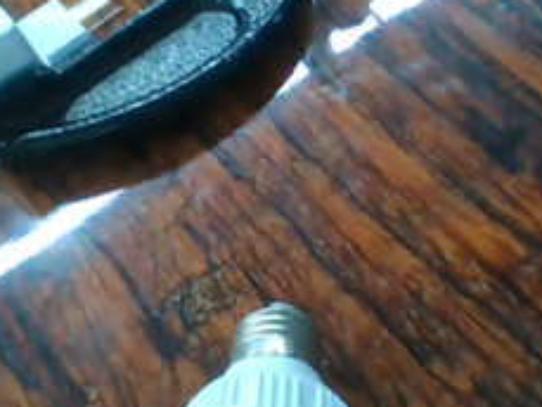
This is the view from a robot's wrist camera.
Answer this for the image: the surface at (131, 36) closer to the camera than the surface at (486, 318)? (yes/no) -> No.
Give the depth of the surface at (510, 67) relative to the camera. -> 35.4 cm.
Work out how far the surface at (526, 79) is from the camera's viewpoint. -> 35.0 cm.
Camera distance of the surface at (337, 169)? -> 34.9 cm.
